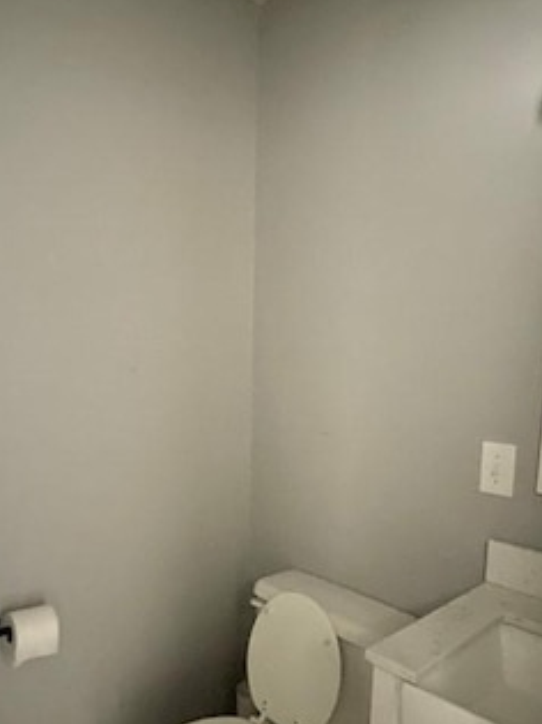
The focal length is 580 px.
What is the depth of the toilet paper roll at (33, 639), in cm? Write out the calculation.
Endpoints: (32, 605), (32, 661)
Real size: about 13.4 cm
Size in pixels = 661 - 605 = 56 px
Depth = focal length * real size / size in pixels = 580 * 13.4 / 56 = 138.8 cm
